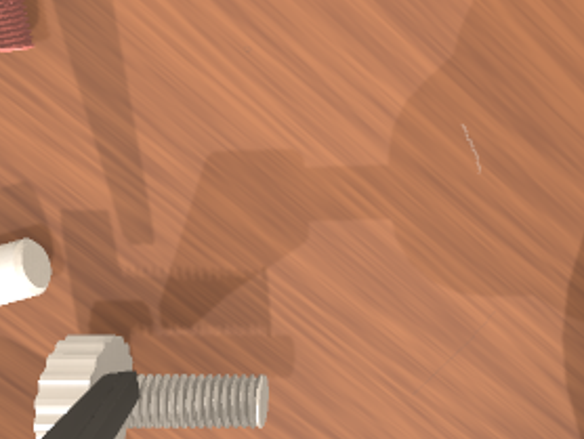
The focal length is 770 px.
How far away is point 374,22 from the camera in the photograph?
0.13 m

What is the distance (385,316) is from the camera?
15.3cm

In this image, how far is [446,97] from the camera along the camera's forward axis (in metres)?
0.14

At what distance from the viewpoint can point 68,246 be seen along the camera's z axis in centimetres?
15.7

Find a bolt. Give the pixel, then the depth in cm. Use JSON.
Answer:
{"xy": [156, 393], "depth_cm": 14.9}

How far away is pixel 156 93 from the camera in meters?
0.14

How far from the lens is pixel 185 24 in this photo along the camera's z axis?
138mm

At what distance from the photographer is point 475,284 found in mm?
148
